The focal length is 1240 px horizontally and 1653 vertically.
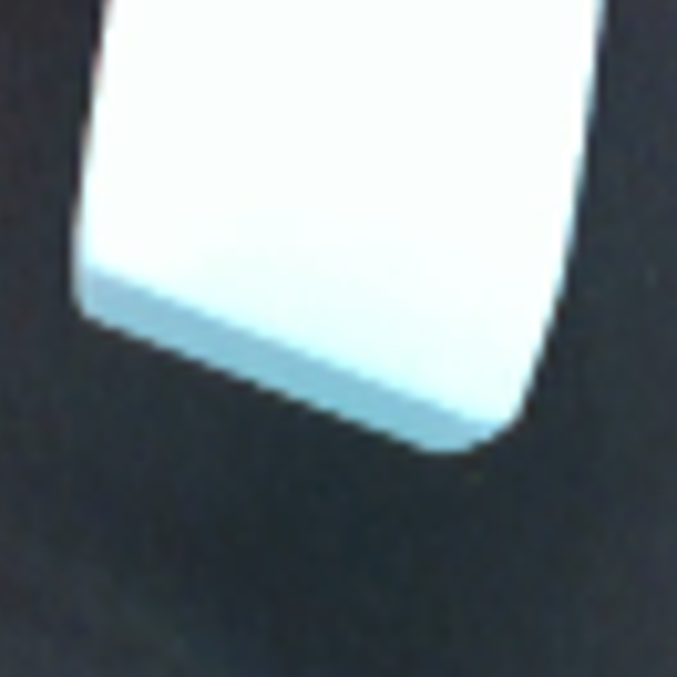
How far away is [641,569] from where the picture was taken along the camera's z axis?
0.236 metres

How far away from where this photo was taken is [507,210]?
0.136 meters

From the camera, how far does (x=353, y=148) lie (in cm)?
13.2

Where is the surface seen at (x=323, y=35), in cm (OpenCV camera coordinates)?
(-0.2, -2.3, 13.1)

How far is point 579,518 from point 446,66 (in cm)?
11.3

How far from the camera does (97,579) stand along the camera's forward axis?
0.233m

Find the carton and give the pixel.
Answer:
(353, 97)

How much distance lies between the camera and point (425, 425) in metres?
0.150

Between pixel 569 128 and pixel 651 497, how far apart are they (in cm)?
10.4

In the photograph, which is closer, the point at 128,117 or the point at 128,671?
the point at 128,117

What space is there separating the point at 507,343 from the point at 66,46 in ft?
0.290

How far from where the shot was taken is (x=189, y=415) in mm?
220

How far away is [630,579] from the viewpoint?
0.778 feet

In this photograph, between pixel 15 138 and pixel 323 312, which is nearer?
pixel 323 312

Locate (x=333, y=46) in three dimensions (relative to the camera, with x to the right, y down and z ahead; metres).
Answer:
(-0.001, -0.023, 0.131)

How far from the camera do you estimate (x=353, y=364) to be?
142mm

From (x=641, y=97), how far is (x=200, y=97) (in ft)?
0.310
